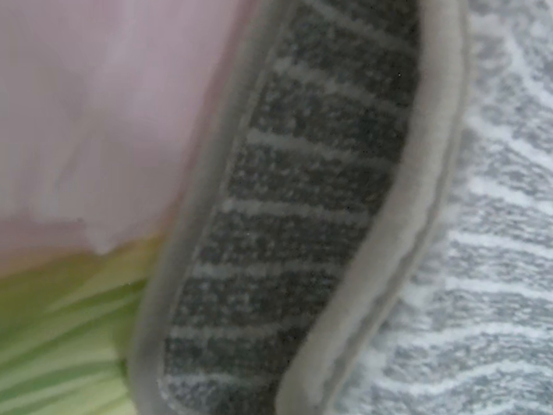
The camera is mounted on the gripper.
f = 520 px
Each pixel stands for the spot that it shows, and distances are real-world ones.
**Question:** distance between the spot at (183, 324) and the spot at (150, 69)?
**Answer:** around 4.9 cm

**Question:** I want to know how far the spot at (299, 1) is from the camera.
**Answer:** around 9.4 cm

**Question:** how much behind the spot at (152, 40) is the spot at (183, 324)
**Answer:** around 2.4 cm

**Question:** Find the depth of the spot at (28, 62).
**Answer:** around 8.0 cm

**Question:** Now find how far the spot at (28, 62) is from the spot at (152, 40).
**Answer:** around 1.9 cm

